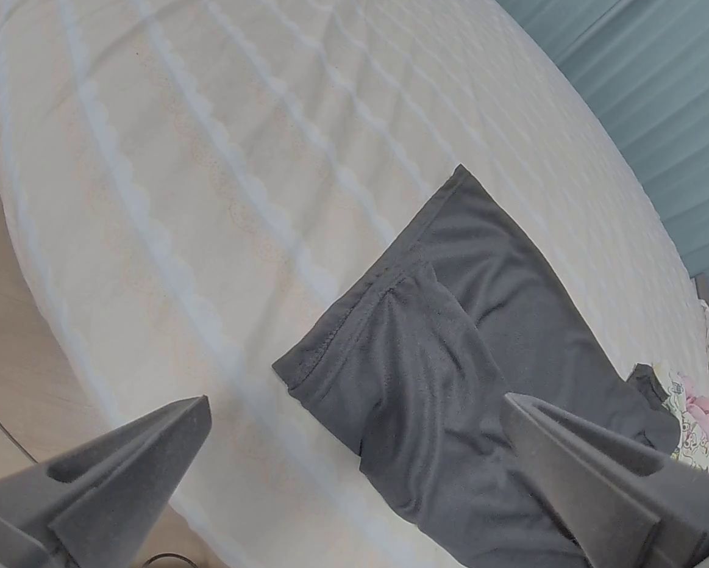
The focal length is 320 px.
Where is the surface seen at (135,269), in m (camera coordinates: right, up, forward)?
(-0.130, 0.006, 0.165)

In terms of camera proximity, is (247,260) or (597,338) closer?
(247,260)

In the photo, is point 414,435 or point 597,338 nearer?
point 414,435

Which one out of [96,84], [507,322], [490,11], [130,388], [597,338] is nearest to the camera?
[130,388]

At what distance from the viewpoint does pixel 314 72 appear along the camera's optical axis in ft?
0.906

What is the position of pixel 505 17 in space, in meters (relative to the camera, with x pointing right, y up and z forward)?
(0.539, 0.915, 0.810)

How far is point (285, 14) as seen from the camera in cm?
29.1

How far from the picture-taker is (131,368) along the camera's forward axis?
154 millimetres

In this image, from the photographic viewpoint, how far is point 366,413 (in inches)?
7.50

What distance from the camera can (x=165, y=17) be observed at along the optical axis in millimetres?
214

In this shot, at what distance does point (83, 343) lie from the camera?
14.8 centimetres

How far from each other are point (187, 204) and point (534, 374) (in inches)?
12.95

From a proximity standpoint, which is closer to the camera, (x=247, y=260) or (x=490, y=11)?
(x=247, y=260)

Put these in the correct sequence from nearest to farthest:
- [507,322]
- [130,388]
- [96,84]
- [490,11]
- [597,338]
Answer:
[130,388], [96,84], [507,322], [597,338], [490,11]

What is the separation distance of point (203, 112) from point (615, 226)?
0.754 m

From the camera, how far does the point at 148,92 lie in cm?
19.2

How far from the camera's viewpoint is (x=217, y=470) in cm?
15.5

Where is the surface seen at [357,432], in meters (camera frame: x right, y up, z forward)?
(0.002, -0.091, 0.186)

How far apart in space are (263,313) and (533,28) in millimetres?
1673

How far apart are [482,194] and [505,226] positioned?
0.137 feet

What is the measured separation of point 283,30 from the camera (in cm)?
27.8

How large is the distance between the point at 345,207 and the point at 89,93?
0.737 ft

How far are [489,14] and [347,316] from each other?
1062mm
